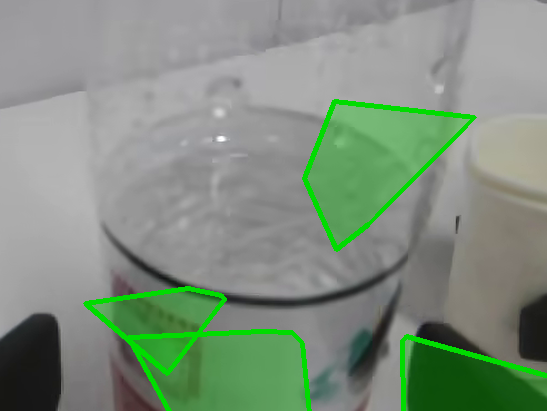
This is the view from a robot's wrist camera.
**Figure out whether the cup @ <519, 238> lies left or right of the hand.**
right

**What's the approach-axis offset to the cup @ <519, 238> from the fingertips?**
7.2 cm

